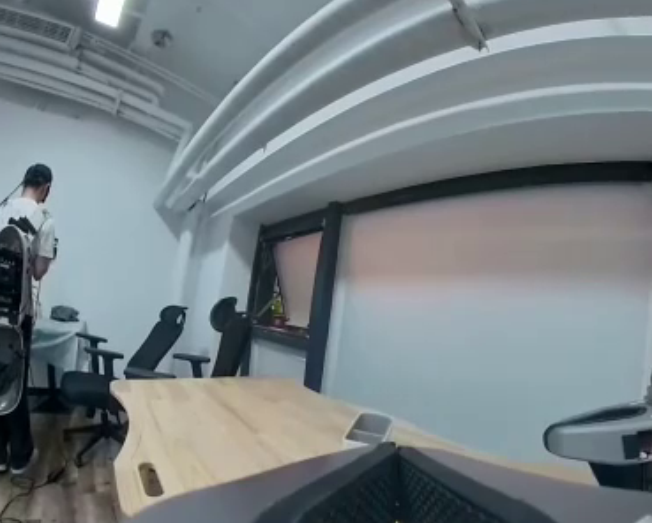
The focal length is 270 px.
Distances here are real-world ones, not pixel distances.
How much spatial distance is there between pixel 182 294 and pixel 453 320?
2.621m

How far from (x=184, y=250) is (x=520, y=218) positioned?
9.597ft

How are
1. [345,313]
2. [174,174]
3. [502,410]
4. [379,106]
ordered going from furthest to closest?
[174,174], [345,313], [379,106], [502,410]

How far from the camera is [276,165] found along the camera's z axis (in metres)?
1.888

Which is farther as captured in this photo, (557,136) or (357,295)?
(357,295)

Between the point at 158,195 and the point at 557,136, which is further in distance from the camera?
the point at 158,195

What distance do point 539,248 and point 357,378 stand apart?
1.160 metres

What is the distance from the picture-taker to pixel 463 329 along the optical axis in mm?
1032

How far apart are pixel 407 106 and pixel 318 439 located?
133.9cm

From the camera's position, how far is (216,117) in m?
1.465

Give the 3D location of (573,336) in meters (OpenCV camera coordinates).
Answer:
(0.903, 0.243, 0.687)

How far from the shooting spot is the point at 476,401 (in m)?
0.893

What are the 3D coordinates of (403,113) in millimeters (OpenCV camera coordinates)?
(327, -701, 1173)

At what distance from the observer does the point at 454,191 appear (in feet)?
4.010

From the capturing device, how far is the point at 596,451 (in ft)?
0.310

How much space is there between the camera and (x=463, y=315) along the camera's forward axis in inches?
41.39

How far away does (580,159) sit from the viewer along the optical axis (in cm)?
77.3

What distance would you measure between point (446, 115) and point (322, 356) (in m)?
1.455

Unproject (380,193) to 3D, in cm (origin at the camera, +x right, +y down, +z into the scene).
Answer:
(31.1, -41.0, 157.3)

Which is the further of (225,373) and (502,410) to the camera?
(225,373)

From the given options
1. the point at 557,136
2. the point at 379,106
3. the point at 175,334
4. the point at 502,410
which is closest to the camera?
the point at 557,136

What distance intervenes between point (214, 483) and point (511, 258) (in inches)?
48.44

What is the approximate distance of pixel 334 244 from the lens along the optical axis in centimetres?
177.4
